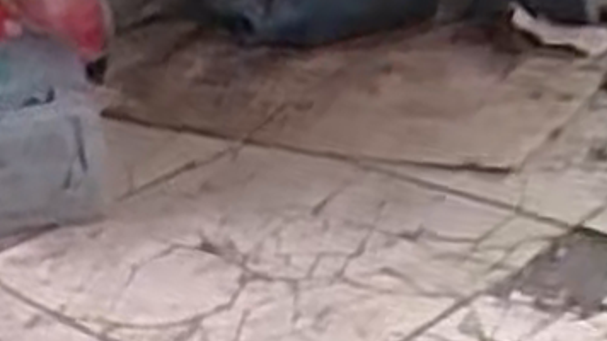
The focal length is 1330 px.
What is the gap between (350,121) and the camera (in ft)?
4.546

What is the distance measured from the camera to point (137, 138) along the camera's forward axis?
137.1 centimetres

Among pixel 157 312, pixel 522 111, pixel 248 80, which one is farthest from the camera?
pixel 248 80

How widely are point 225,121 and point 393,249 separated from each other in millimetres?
307

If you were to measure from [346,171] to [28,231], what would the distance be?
31.0cm

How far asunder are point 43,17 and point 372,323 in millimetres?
621

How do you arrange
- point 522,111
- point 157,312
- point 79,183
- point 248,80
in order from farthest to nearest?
point 248,80
point 522,111
point 79,183
point 157,312

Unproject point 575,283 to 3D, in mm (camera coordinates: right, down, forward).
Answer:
(218, 91, 1075)

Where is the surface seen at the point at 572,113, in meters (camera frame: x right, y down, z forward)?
(0.262, -0.055, 1.312)

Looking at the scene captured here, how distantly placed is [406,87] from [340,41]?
0.167 meters

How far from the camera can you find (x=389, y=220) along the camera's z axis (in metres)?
1.193

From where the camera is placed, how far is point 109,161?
128.9 cm

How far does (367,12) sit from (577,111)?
35.5cm

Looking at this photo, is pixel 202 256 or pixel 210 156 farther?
pixel 210 156

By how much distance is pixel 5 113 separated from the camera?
120.0 cm

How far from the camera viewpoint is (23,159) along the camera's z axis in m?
1.207

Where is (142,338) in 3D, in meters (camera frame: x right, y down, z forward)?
(-0.130, 0.135, 1.064)

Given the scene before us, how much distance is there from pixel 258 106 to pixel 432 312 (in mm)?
429

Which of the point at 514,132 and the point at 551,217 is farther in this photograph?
the point at 514,132

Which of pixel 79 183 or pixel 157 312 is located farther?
pixel 79 183

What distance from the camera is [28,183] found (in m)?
1.208

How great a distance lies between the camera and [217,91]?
4.741 feet

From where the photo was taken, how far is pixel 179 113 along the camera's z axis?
1.409 meters
